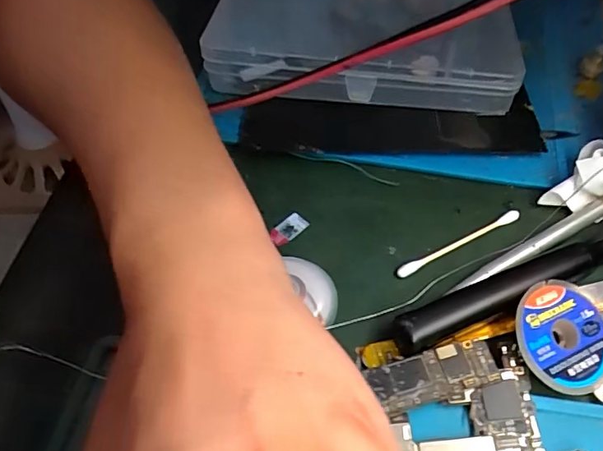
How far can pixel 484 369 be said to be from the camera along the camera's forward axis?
191 millimetres

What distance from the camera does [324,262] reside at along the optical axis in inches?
9.20

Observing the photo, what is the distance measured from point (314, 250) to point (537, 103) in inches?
6.16

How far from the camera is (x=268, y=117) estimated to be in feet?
0.928

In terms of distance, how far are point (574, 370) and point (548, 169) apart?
0.111m

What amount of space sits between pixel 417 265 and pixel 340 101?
105 millimetres

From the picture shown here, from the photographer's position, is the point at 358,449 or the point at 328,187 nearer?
the point at 358,449

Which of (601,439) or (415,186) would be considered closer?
(601,439)

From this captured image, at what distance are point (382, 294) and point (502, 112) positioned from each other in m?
0.131

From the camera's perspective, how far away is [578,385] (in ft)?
0.612

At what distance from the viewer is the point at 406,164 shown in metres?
0.263

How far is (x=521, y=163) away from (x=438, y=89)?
59 millimetres

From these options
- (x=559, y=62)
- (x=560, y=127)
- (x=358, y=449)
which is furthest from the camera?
(x=559, y=62)

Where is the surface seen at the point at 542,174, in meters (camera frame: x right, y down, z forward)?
(0.126, -0.027, 0.253)

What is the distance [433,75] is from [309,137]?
73 mm

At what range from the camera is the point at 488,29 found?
25.4 centimetres

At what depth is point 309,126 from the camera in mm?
275

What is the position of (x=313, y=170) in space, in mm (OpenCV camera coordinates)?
(7, -28, 264)

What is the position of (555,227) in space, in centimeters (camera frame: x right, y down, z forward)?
(12.2, 0.1, 23.1)

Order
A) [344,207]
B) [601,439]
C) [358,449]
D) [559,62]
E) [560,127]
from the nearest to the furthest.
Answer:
[358,449]
[601,439]
[344,207]
[560,127]
[559,62]

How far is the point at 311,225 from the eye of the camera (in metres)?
0.244

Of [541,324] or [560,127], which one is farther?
[560,127]

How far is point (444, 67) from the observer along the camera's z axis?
26.0 centimetres
